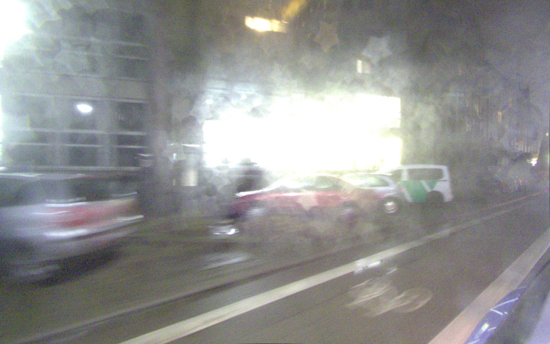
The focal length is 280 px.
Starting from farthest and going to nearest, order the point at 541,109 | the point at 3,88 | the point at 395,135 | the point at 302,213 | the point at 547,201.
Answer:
the point at 541,109 > the point at 395,135 > the point at 547,201 > the point at 3,88 > the point at 302,213

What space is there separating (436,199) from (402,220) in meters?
4.36

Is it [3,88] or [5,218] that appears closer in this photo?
[5,218]

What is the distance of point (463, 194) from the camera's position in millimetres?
14294

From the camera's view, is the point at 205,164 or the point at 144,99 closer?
the point at 144,99

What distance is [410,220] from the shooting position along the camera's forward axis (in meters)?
8.33

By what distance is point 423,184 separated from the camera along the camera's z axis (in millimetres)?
11845

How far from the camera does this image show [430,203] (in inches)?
464

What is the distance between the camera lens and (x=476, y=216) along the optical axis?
31.1 feet

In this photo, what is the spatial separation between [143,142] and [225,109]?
5792 mm

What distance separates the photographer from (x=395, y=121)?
26.8m

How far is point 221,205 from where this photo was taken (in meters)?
11.4

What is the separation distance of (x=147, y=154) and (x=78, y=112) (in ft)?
26.6

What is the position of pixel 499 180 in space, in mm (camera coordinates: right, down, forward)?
(13292, 648, 16594)

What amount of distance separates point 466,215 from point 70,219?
37.0ft

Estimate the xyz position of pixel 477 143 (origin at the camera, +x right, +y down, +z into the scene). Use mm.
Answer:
(23532, -2734, 32478)

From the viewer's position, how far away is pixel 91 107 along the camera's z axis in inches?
545

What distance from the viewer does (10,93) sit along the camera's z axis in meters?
11.2

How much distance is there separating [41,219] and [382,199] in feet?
30.7

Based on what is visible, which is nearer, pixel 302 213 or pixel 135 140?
pixel 302 213

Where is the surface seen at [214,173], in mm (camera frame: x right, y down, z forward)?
(-2777, 238, 13861)

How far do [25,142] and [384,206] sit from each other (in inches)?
551

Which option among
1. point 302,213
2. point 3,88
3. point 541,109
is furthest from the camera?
point 541,109
